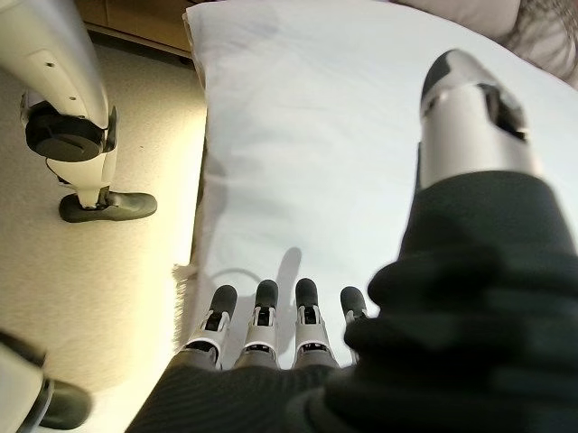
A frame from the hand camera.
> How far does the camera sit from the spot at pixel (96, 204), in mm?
594 mm.
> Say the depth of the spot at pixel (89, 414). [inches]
Maybe 18.3 in.
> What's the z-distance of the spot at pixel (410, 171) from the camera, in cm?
33.8 cm from the camera.
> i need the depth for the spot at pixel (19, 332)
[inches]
Looks like 18.8 in.
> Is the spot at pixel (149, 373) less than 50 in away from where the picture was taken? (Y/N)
Y
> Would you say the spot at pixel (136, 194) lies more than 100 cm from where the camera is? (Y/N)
N
